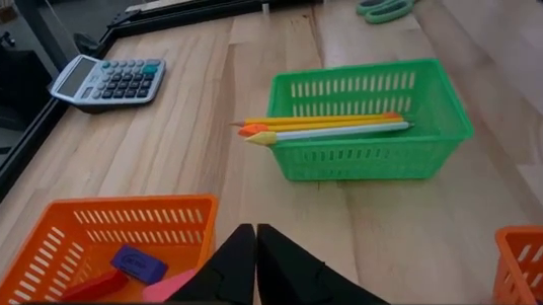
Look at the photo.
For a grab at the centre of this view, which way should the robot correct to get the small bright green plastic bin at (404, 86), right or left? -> right
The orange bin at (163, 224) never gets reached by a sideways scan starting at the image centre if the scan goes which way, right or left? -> right
